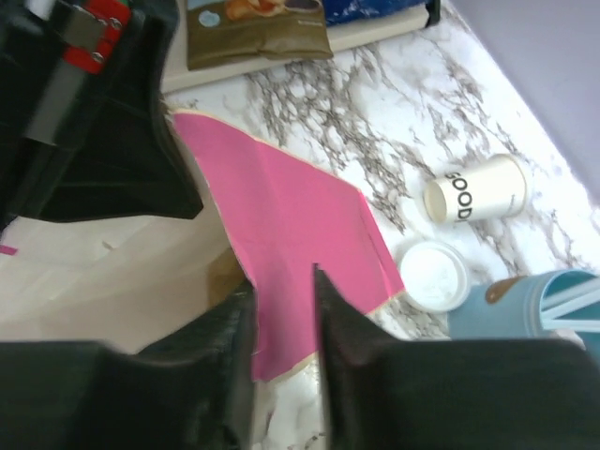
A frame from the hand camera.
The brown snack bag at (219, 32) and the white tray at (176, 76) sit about 8 centimetres from each other.
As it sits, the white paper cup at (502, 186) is 9 centimetres tall.
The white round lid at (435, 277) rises 3 centimetres from the table.
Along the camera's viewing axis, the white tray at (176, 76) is 48 centimetres out.
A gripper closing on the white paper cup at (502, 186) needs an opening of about 7 centimetres.
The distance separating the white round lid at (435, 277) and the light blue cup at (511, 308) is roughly 11 centimetres.
